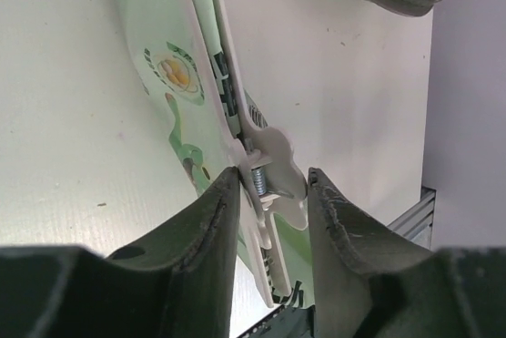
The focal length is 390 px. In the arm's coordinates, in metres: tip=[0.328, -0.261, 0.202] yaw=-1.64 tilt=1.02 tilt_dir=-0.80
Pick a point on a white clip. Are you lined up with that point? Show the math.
White clip: at (268, 155)
Where the gripper would land if lowered straight down: (273, 173)
Offset right in the picture ≈ 0.000 m
Offset up in the picture ≈ 0.007 m
Picture right, in the arm's axes = (cos(yaw), sin(yaw)) = (cos(-1.64), sin(-1.64)) = (-0.069, -0.998)
Picture up, in the arm's axes = (-sin(yaw), cos(yaw)) = (0.998, -0.069)
Move = offset right × picture right + offset up × picture up = 0.000 × (-0.069, -0.998) + 0.007 × (0.998, -0.069) = (0.007, 0.000) m
Target = tip + move = (0.328, -0.261) + (0.007, 0.000) = (0.335, -0.261) m
Length of the move = √(0.007² + 0.000²) = 0.007 m
Lined up (within 0.02 m)? 0.007 < 0.02, so yes
